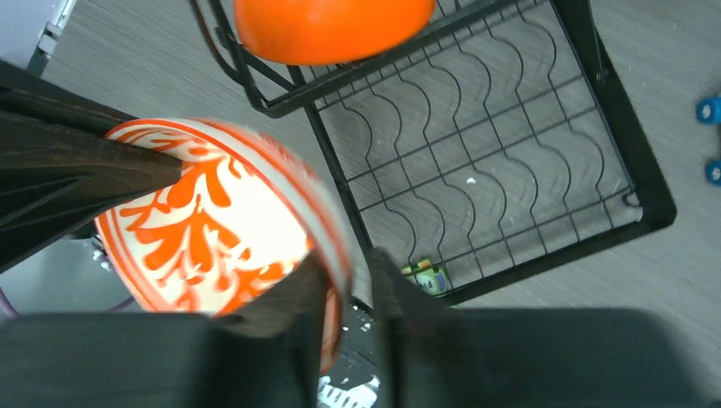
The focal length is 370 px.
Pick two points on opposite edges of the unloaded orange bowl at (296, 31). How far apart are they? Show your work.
True span ≈ 9.2 cm
Edges: (238, 32), (417, 32)
Span in pixels = 417 - 238 = 179 px
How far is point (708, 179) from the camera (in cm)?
37.8
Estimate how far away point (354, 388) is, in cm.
45.5
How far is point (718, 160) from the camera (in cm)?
37.1
